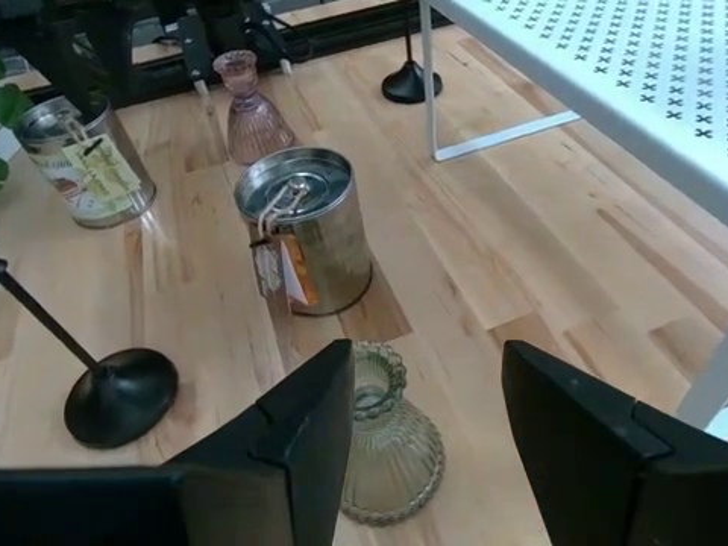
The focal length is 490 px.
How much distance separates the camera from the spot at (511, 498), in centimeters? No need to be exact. 25 centimeters
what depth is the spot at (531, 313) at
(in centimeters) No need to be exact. 33 centimeters
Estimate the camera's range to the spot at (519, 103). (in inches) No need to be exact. 20 inches
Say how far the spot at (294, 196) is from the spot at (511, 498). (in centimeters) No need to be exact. 21 centimeters
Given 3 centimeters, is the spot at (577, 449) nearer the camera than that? Nope
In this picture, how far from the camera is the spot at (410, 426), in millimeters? 241 millimeters
